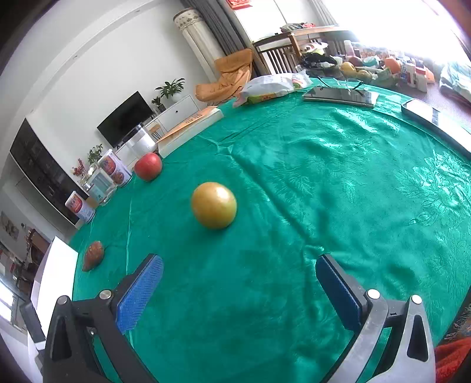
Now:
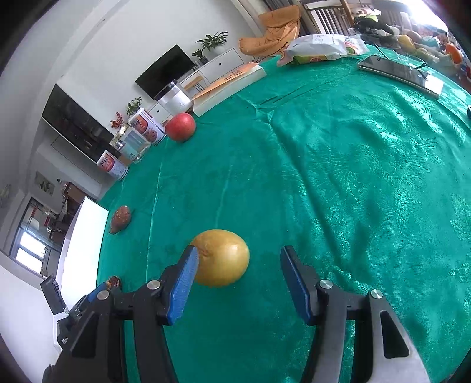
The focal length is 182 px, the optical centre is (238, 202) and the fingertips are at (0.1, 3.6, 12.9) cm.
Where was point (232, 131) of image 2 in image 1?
[197, 165]
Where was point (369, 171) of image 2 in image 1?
[318, 173]
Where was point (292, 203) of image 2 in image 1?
[259, 209]
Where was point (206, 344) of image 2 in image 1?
[203, 350]
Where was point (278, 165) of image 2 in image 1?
[241, 184]
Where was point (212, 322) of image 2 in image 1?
[205, 326]
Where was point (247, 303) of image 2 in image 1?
[235, 298]
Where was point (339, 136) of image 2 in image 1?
[290, 153]
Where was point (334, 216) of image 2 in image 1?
[296, 209]
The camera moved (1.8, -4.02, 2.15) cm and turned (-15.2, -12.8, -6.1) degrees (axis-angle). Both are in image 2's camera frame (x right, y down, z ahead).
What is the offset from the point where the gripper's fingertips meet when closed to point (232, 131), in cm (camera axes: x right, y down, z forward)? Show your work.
In image 1: (197, 165)
Lens distortion: too large to triangulate
Depth by eye: about 28.7 cm
Right of the camera: about -0.9 cm
Down from the camera: about -11.9 cm
From the fingertips = (right, down, depth) - fingertips = (-0.9, -11.9, 28.7) - (0.1, 3.6, 12.9) = (-1.0, -15.5, 15.8) cm
Is that point where the fingertips would close? no
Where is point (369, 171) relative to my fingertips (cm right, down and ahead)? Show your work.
In image 1: (318, 173)
Lens distortion: large, but it mostly cancels out here
With the camera's turn undone = (318, 173) rotated by (15.2, 12.8, 6.1) degrees = (389, 125)
Disparity in y = 125 - 171 = -46 px
Pixels from centre = 125 - 202 = -77 px
Depth = (focal length * move down - pixels from centre * move ahead) / disparity = (182 * (-4.02) - (-77) * 2.15) / (-46) = (-731.64 - (-165.55)) / (-46) = -566.09 / (-46) = 12.3 cm
Right of the camera: about 11.1 cm
Down from the camera: about -2.6 cm
From the fingertips = (right, down, depth) - fingertips = (11.1, -2.6, 12.3) - (0.1, 3.6, 12.9) = (11.0, -6.2, -0.6) cm
Is that point where the fingertips would close? no
